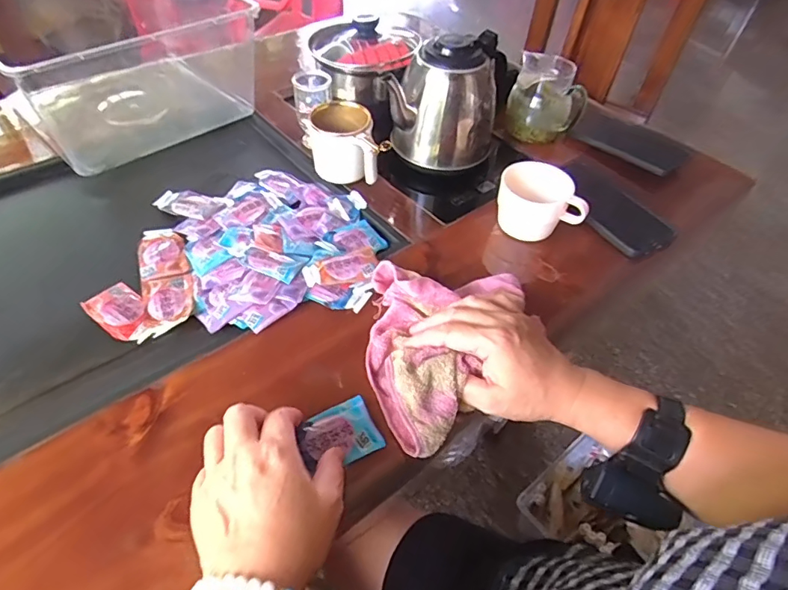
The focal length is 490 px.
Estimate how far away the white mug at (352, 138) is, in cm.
60.4
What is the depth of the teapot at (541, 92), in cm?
71.0
